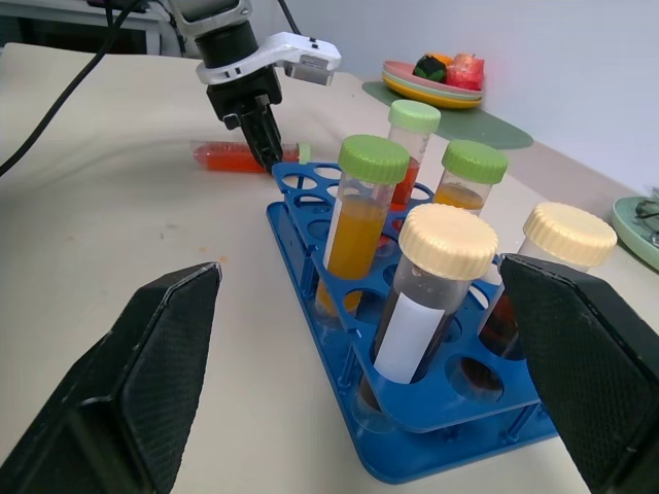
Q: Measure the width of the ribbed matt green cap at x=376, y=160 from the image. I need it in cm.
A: 3.2 cm
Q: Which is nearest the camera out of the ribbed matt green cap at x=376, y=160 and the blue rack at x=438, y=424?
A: The blue rack
